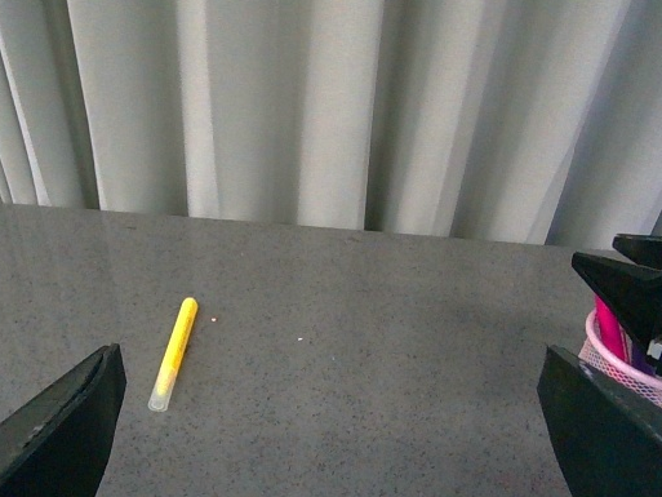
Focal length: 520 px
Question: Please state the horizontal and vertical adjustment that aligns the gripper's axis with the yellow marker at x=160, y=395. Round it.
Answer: You'd move 10 cm left and 23 cm down.

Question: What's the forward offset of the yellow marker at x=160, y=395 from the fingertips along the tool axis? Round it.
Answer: 22 cm from the fingertips.

